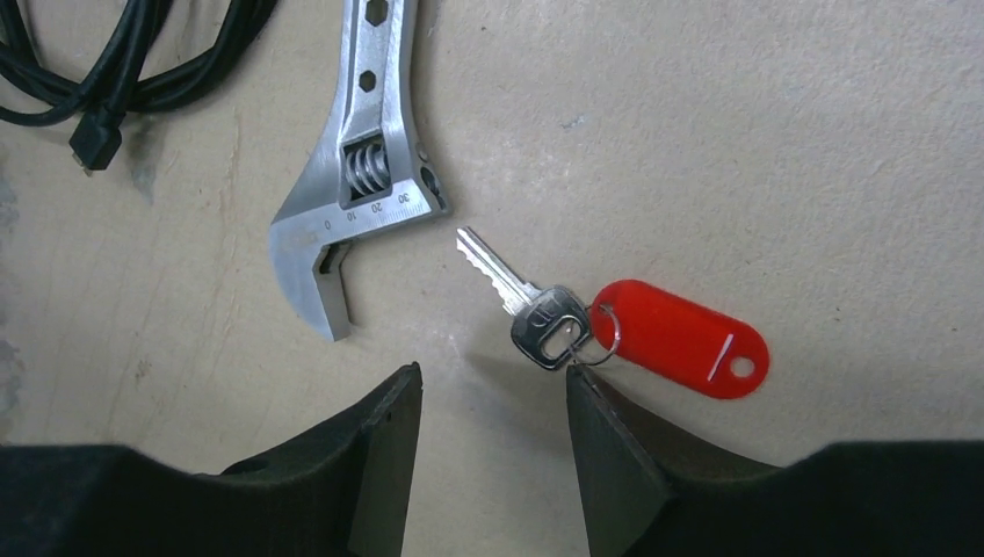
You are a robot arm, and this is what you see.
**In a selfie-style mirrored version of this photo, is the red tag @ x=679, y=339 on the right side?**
No

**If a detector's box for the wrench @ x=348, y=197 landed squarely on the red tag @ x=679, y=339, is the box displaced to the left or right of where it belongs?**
Right

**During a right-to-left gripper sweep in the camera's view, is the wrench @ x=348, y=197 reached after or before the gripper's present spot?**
After

